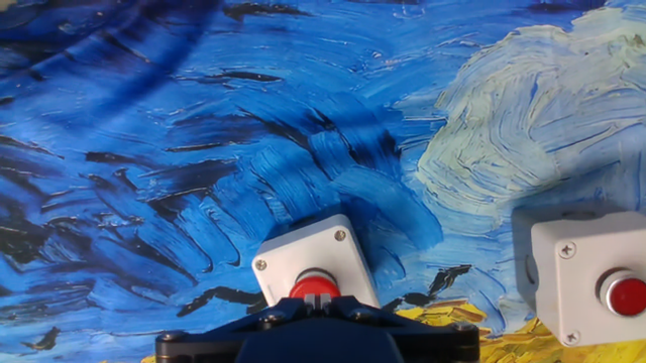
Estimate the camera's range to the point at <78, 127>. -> 366 mm
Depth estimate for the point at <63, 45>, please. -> 355 mm
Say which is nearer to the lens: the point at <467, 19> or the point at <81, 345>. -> the point at <467, 19>
